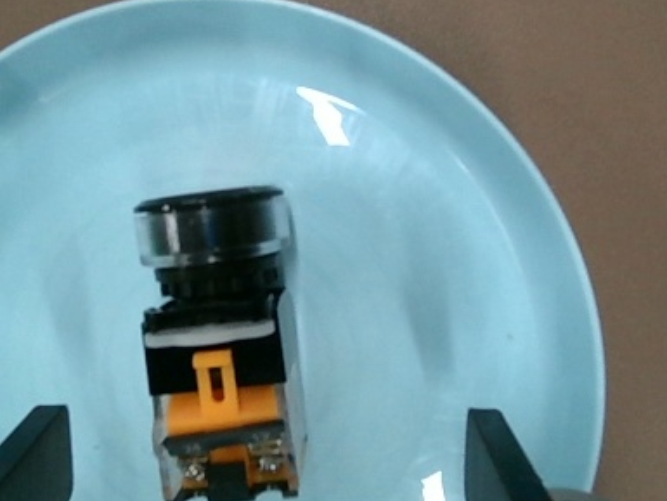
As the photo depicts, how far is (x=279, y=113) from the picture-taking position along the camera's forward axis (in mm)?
169

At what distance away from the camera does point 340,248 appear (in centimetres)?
17.3

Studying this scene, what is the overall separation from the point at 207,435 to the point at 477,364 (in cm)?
7.0

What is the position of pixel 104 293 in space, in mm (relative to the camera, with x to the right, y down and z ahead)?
(-60, 11, 176)

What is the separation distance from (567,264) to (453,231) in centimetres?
2.8

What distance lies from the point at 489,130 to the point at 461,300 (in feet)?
0.14

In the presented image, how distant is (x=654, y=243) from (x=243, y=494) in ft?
0.39

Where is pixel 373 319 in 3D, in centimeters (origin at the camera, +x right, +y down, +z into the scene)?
(1.0, 1.7, 17.5)

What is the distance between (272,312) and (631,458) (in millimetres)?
107

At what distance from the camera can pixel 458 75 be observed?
17.2 cm

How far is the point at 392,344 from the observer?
0.17m

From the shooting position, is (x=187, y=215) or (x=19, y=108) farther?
(x=19, y=108)

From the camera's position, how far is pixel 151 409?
0.18m

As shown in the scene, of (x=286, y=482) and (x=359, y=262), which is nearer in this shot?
(x=286, y=482)

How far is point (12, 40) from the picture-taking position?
172 millimetres

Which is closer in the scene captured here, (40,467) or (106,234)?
(40,467)

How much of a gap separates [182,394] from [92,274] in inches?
1.93

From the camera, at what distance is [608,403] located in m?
0.18

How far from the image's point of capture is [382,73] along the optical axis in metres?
0.16

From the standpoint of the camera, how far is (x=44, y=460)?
13.9 centimetres

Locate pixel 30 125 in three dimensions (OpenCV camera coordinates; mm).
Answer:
(-77, -32, 166)
